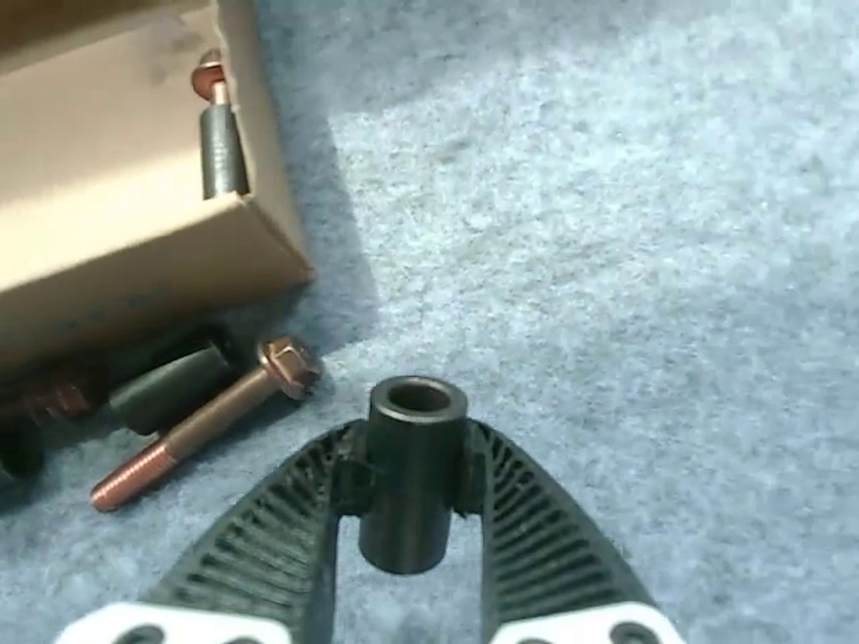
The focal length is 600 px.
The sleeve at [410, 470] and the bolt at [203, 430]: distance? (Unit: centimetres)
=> approximately 9.2 centimetres
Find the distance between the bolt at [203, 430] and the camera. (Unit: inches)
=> approximately 6.9 inches
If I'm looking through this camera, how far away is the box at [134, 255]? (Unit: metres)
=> approximately 0.148 metres
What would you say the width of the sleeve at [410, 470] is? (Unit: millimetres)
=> approximately 16 millimetres
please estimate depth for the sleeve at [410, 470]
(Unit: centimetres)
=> approximately 10.7 centimetres
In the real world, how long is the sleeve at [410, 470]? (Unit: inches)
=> approximately 1.5 inches
